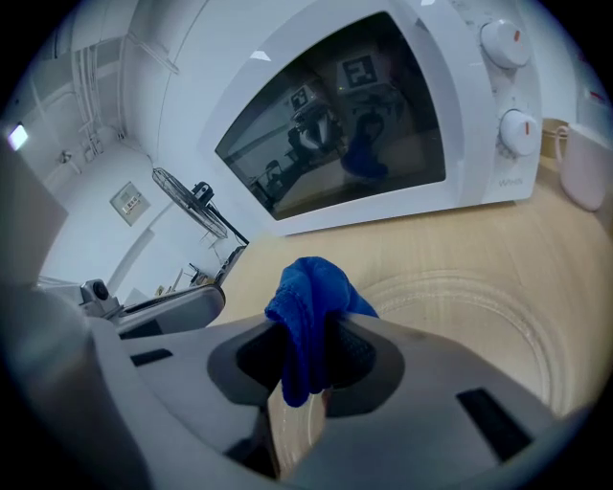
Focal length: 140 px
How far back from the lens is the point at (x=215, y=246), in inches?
91.8
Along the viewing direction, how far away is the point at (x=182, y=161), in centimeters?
122.9
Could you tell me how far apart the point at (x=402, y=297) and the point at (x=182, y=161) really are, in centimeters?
214.4
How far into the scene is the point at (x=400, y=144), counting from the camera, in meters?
0.110
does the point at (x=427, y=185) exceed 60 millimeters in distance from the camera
yep
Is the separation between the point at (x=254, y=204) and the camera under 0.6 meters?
yep
